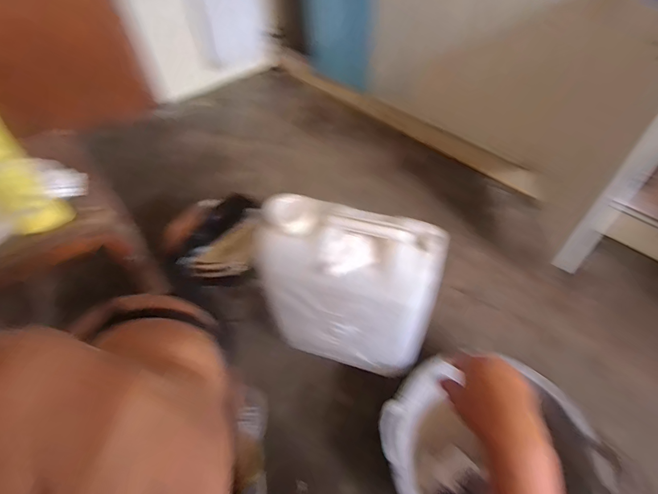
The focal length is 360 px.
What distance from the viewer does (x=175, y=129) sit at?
1816 mm

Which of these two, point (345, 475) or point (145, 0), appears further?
point (145, 0)

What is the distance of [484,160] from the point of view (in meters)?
1.214

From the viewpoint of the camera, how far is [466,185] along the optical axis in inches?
50.03

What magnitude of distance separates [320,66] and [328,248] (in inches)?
45.38

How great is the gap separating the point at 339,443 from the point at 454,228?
2.653 ft

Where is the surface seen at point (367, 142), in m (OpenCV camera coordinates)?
(0.165, -0.453, 1.514)

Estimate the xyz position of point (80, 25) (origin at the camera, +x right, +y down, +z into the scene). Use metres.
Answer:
(-1.014, -0.907, 1.473)

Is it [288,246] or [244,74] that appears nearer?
[288,246]

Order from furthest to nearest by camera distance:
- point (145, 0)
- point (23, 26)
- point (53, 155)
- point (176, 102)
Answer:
point (176, 102)
point (145, 0)
point (23, 26)
point (53, 155)

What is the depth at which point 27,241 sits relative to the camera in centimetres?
64.3

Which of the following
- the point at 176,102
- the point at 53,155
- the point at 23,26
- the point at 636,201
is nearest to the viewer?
the point at 53,155

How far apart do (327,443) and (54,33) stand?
1.770m

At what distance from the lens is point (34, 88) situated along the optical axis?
1.511 m

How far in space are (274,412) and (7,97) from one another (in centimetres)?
163.1

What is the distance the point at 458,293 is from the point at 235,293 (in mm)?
672

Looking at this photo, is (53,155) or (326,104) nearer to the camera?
(53,155)

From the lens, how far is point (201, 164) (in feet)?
4.700

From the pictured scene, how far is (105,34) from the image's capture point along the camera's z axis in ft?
5.142

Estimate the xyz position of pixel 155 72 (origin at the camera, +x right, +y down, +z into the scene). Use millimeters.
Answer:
(-845, -853, 1757)

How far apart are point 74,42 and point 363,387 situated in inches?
69.34

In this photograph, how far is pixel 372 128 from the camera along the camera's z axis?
148.5 cm

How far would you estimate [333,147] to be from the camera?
1.588 metres
